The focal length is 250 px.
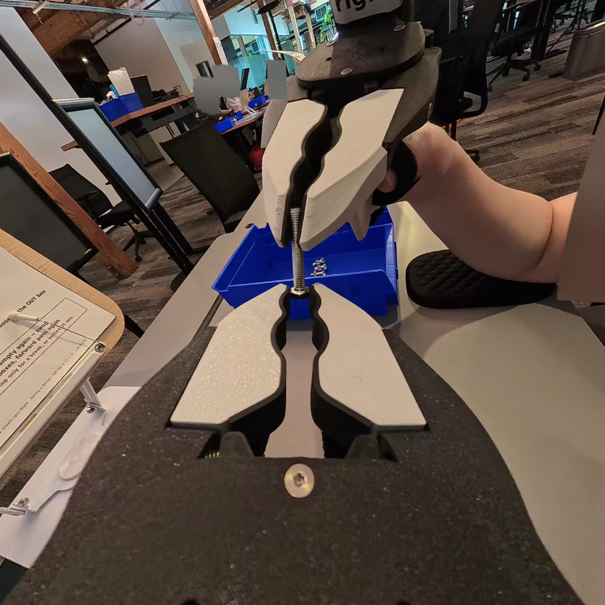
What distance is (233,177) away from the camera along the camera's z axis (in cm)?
144.1

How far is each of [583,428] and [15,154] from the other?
3318 millimetres

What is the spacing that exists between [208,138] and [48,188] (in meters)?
1.816

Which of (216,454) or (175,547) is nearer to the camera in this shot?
(175,547)

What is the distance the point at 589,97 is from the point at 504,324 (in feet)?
11.798

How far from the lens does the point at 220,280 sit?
0.448 m

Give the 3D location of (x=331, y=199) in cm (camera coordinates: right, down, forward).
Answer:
(1.2, -4.5, 11.0)

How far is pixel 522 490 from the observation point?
0.220 meters

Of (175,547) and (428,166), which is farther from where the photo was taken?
(428,166)

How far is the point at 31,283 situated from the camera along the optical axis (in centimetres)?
31.5

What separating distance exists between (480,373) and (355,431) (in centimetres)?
30.6

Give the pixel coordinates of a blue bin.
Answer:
[343,294]

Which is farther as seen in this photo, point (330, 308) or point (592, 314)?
point (592, 314)

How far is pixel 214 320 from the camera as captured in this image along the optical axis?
0.535 m

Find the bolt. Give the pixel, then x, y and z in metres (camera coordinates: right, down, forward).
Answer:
(297, 262), at (-0.003, -0.020, 0.124)

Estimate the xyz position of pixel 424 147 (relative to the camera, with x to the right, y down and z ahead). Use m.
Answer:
(0.083, -0.105, 0.172)

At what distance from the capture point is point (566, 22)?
12.717ft

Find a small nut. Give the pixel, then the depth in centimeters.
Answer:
[298,291], 13.0 centimeters

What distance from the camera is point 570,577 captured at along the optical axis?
182mm

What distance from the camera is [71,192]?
2.695 m

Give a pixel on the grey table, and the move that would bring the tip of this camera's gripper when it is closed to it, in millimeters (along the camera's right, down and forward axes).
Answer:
[491,376], offset (218, 94, 148)
